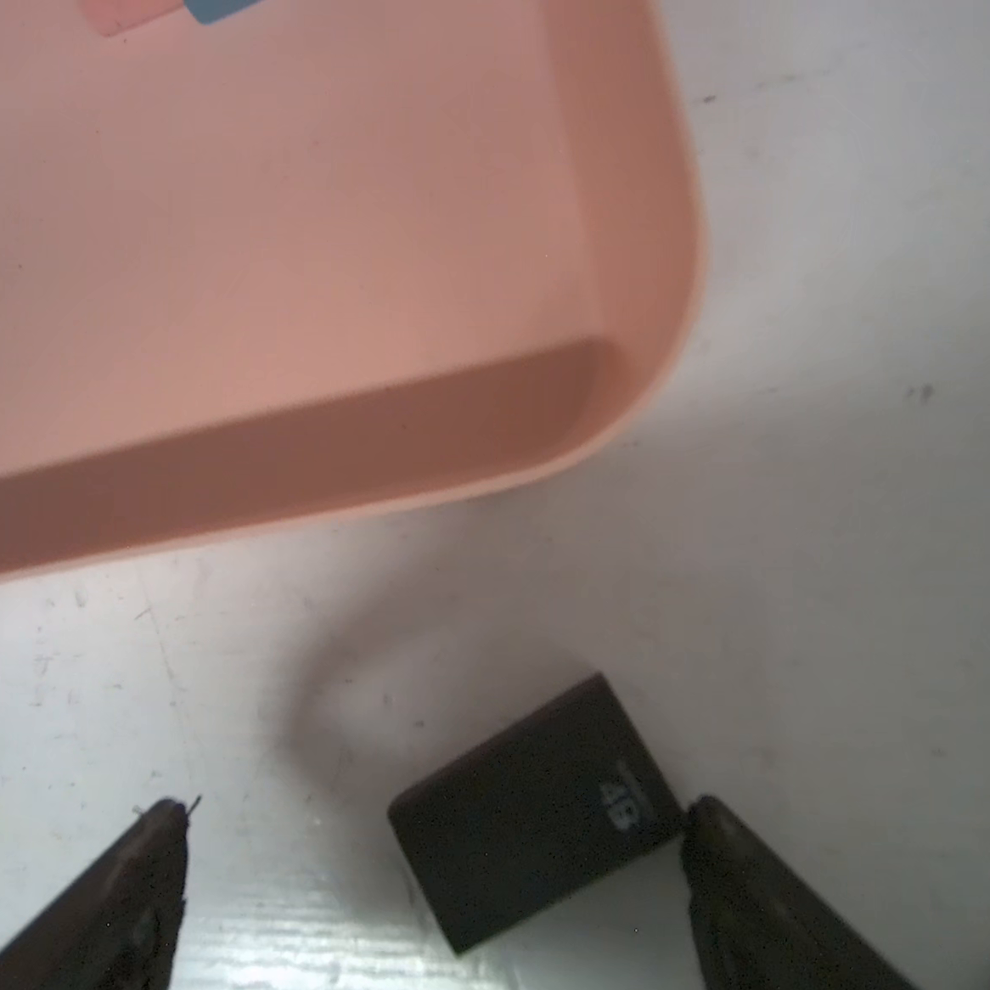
Operator: teleop check: sideways distance from claw to the black eraser at pixel <555, 801>, in cm?
Robot: right 2.0 centimeters
Operator: Is the salmon-pink storage box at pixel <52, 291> still farther away than 10 centimeters along the line the tool tip is pointing?
Robot: no
Operator: Give me the side offset to the salmon-pink storage box, measured from the fingertips. [cm]
Robot: left 9.1 centimeters
